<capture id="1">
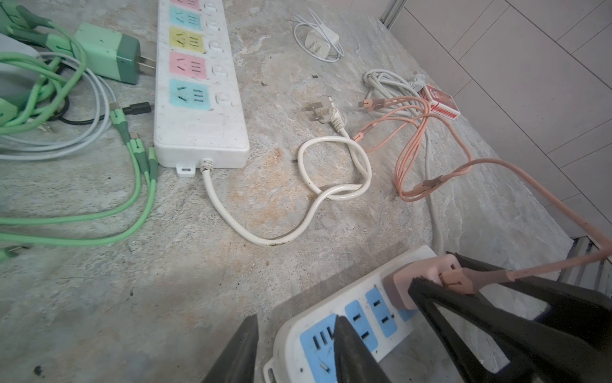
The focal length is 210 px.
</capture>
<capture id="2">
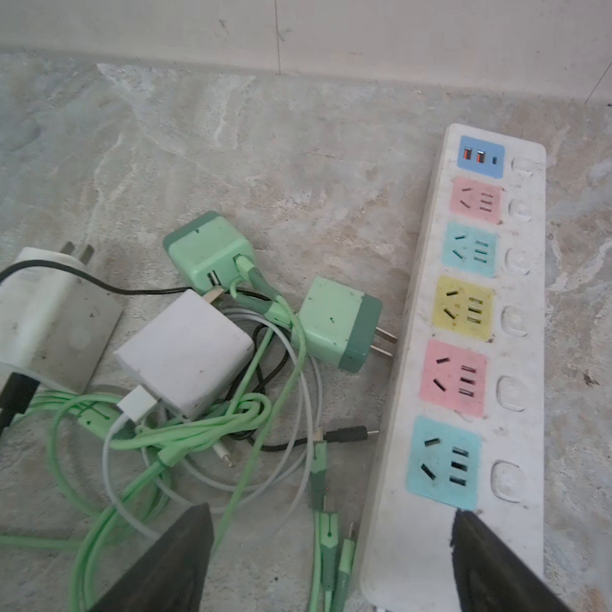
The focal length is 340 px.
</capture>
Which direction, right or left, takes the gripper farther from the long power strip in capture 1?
right
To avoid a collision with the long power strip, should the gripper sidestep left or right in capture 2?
left
